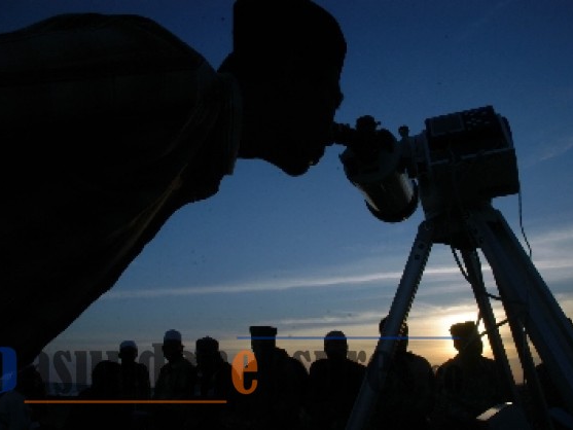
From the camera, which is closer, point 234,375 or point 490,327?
point 490,327

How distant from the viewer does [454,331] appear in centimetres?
588

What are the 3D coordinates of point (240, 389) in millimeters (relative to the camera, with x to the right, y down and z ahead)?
(-524, 1966, 5097)

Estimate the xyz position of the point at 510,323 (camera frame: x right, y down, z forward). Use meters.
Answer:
(1.29, 0.63, 2.63)

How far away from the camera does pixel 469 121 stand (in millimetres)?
2803

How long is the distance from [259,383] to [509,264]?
10.0 feet

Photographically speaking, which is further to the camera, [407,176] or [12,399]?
[12,399]

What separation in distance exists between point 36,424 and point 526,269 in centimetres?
757

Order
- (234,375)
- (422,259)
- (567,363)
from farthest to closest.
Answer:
1. (234,375)
2. (422,259)
3. (567,363)

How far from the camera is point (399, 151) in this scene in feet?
9.37

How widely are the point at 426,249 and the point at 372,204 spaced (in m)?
0.56

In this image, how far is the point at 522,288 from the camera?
243cm

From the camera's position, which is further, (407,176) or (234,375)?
(234,375)

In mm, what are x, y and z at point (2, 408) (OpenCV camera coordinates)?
(-3595, 2452, 5686)

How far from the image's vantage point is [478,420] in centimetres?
194

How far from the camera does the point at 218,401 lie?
5418 mm

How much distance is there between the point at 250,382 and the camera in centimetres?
483

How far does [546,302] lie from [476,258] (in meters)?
0.88

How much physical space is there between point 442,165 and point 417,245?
51 centimetres

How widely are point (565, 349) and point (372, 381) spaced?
3.14 ft

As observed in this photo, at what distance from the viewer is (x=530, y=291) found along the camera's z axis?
2.43m

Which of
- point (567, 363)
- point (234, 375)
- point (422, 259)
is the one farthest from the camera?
point (234, 375)

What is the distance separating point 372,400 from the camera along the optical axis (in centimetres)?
237
